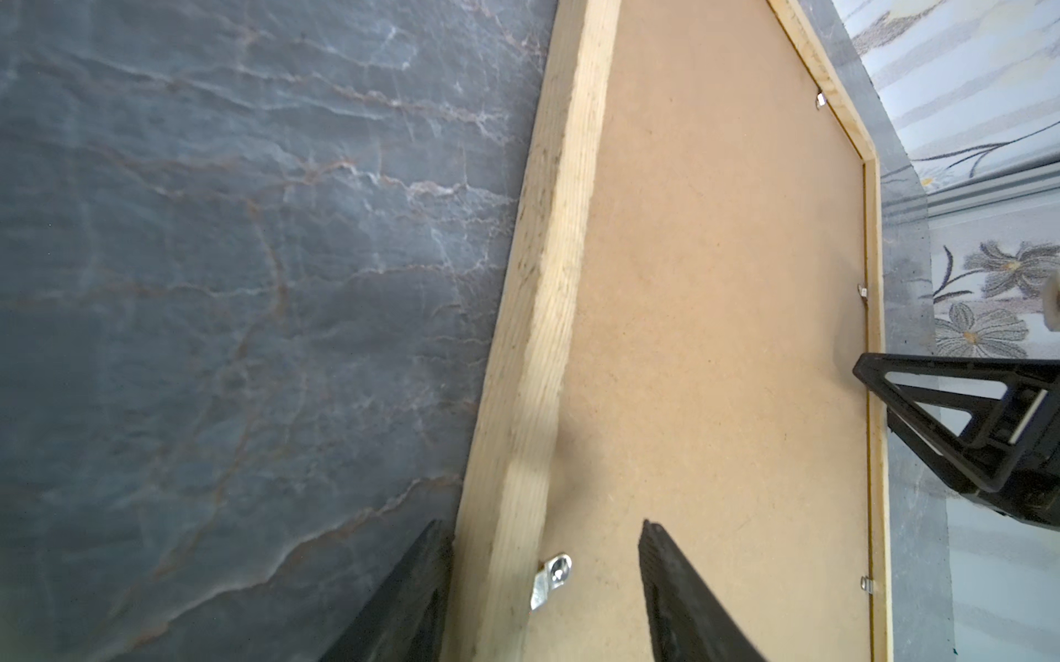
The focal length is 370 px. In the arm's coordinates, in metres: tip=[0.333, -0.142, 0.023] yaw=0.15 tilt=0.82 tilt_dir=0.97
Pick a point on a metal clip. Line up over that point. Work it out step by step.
Metal clip: at (553, 577)
Spot straight below the gripper: (539, 540)
Gap right in the image ≈ 0.014 m
Gap up in the image ≈ -0.017 m
Image right, in the arm's axes = (cos(yaw), sin(yaw)) = (cos(0.15), sin(0.15)) = (0.989, 0.149)
Image up, in the arm's axes = (-sin(yaw), cos(yaw)) = (-0.149, 0.989)
Move = gap right × image right + gap up × image up = 0.014 × (0.989, 0.149) + (-0.017) × (-0.149, 0.989) = (0.016, -0.015) m
New position = tip + move = (0.333, -0.142) + (0.016, -0.015) = (0.349, -0.157) m
Length of the move = √(0.016² + (-0.015)²) = 0.022 m
Lined up to begin with (within 0.02 m)? 0.022 ≥ 0.02, so no
